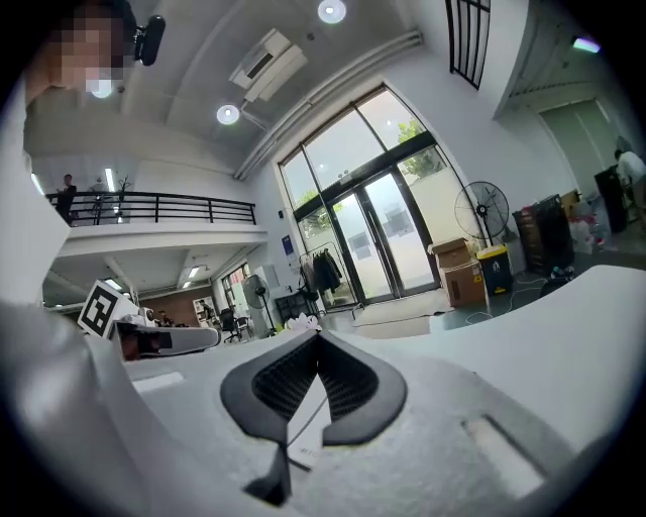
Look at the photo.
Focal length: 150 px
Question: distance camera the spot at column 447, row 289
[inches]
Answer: around 62.7 inches

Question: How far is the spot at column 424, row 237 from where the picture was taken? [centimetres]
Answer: around 236.0 centimetres

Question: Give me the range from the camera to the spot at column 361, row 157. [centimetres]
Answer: around 286.1 centimetres

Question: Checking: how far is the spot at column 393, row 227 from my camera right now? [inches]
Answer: around 105.6 inches

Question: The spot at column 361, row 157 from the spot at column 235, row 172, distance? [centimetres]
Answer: around 381.9 centimetres

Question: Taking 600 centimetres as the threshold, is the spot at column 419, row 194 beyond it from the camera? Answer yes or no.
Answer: no

